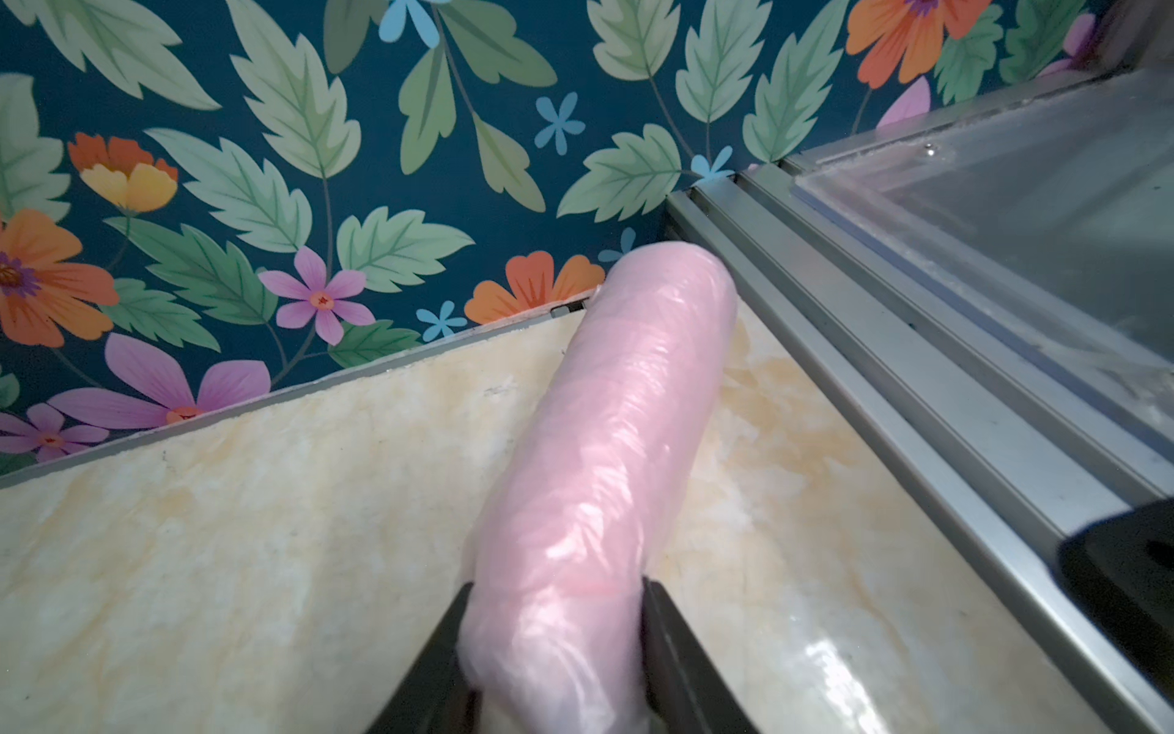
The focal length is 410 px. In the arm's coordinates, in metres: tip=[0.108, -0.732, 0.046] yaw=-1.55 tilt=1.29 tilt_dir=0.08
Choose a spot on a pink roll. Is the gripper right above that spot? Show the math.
Pink roll: pixel (658, 353)
Where the gripper would land: (567, 602)
Error right in the image ≈ 0.030 m
Error up in the image ≈ 0.058 m
Image right, in the arm's axes = (cos(yaw), sin(yaw)) = (cos(-1.55), sin(-1.55)) = (0.021, -1.000)
Image up, in the arm's axes = (-sin(yaw), cos(yaw)) = (1.000, 0.021)
Move = error right × image right + error up × image up = 0.030 × (0.021, -1.000) + 0.058 × (1.000, 0.021) = (0.059, -0.029) m
Goal = tip + move = (0.108, -0.732) + (0.059, -0.029) = (0.167, -0.761) m
Distance to move = √(0.059² + (-0.029)²) = 0.066 m
Lined up (within 0.02 m)? 0.066 ≥ 0.02, so no
